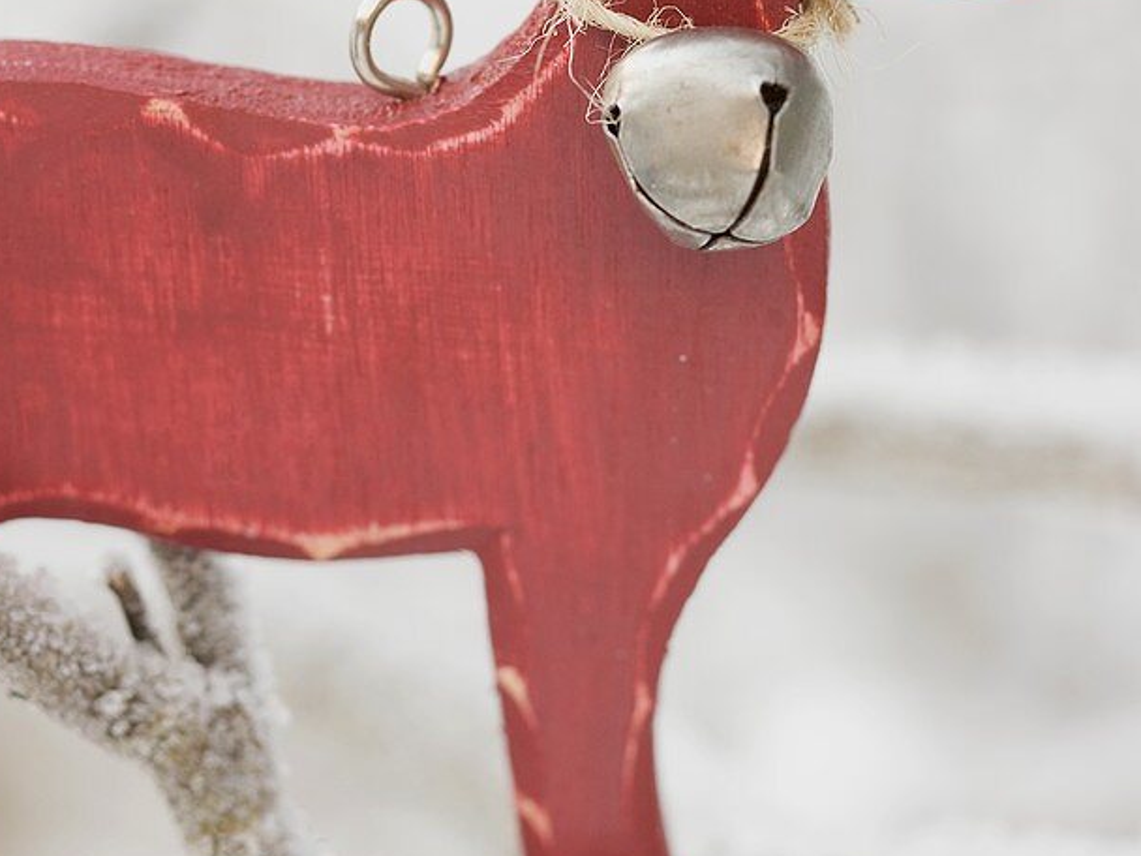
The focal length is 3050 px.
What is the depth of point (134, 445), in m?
0.234
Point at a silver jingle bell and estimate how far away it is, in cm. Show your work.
Pixel: (721, 134)
Opposite edges: (622, 57), (813, 207)
Apparent size = √((813 - 622)² + (207 - 57)²) = 243 px
Physical size ≈ 1.7 cm
Distance = focal length · physical size / apparent size = 3050 · 1.7 / 243 = 21.3 cm
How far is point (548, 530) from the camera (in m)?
0.236
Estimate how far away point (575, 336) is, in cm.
23.0
